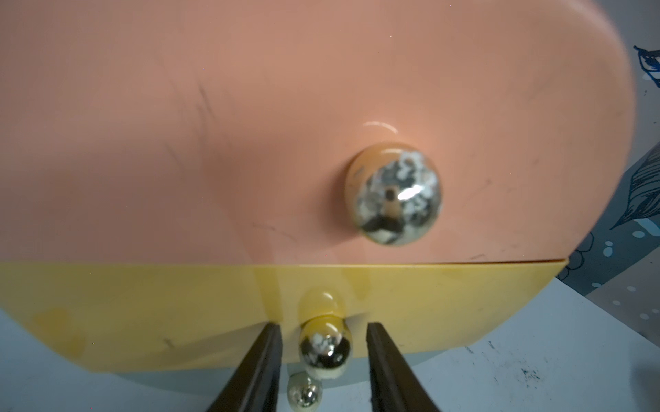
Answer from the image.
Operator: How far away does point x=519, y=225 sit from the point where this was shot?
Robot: ~0.082 m
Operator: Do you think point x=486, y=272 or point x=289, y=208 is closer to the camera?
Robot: point x=289, y=208
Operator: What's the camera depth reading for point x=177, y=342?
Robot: ~0.097 m
